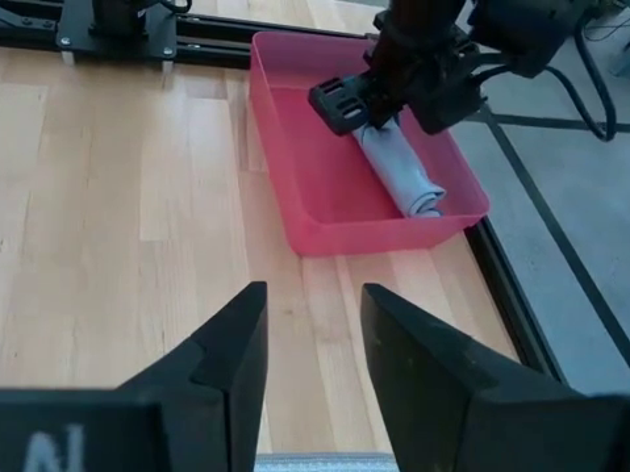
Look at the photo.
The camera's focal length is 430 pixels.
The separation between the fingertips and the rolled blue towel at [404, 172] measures 35.7 cm.
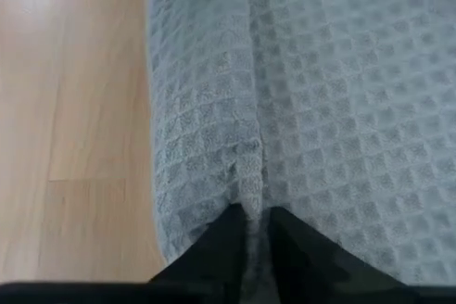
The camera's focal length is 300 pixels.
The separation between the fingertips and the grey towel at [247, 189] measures 1.5 cm.
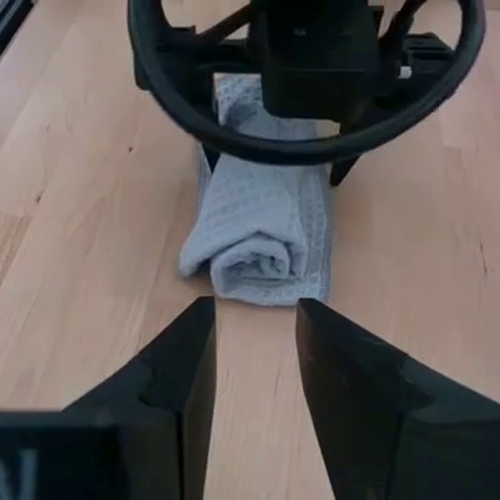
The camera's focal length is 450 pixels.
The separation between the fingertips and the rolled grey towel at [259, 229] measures 15.4 cm.
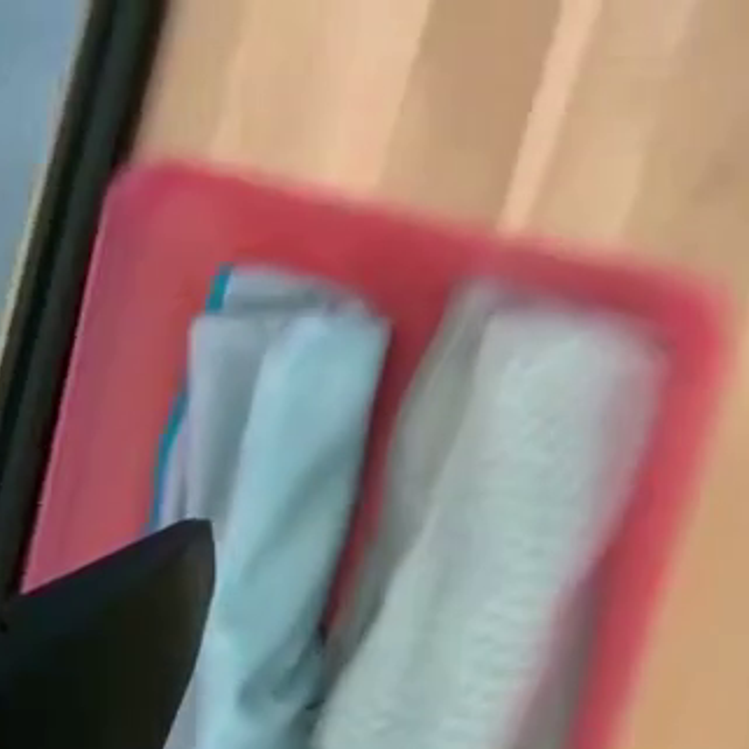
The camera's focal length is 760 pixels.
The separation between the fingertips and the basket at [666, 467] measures 17.1 cm.
